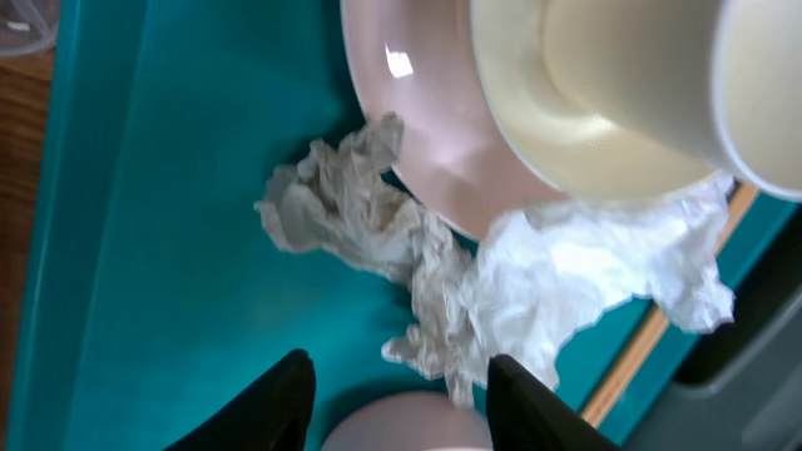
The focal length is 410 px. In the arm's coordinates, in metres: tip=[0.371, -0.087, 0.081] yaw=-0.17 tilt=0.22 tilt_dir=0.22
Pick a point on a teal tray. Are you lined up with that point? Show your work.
Teal tray: at (202, 83)
Going straight down, the gripper lands at: (366, 257)
Gap right in the image ≈ -0.054 m
Gap up in the image ≈ 0.061 m
Image right, in the arm's axes = (cos(yaw), sin(yaw)) = (cos(-0.17), sin(-0.17)) = (0.986, -0.169)
Image up, in the arm's axes = (-sin(yaw), cos(yaw)) = (0.169, 0.986)
Move = gap right · image right + gap up · image up = -0.054 · (0.986, -0.169) + 0.061 · (0.169, 0.986) = (-0.043, 0.069) m
Goal = tip + move = (0.371, -0.087) + (-0.043, 0.069) = (0.328, -0.018) m
Distance to move = √((-0.043)² + 0.069²) = 0.081 m
Lined up (within 0.02 m)? 0.081 ≥ 0.02, so no
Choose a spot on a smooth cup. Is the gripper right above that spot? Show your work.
Smooth cup: at (681, 68)
Going straight down, the gripper lands at: (366, 257)
Gap right in the image ≈ 0.058 m
Gap up in the image ≈ 0.067 m
Image right, in the arm's axes = (cos(yaw), sin(yaw)) = (cos(-0.17), sin(-0.17)) = (0.986, -0.169)
Image up, in the arm's axes = (-sin(yaw), cos(yaw)) = (0.169, 0.986)
Move = gap right · image right + gap up · image up = 0.058 · (0.986, -0.169) + 0.067 · (0.169, 0.986) = (0.069, 0.056) m
Goal = tip + move = (0.371, -0.087) + (0.069, 0.056) = (0.440, -0.031) m
Distance to move = √(0.069² + 0.056²) = 0.089 m
Lined up (within 0.02 m)? 0.089 ≥ 0.02, so no
